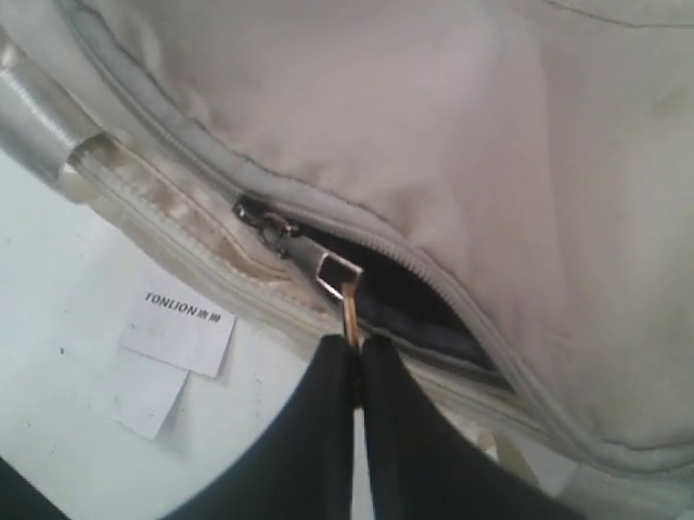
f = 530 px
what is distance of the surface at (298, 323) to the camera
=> 0.202 m
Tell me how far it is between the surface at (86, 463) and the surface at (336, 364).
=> 0.306 m
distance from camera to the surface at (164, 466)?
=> 0.329 m
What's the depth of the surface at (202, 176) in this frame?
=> 0.204 m
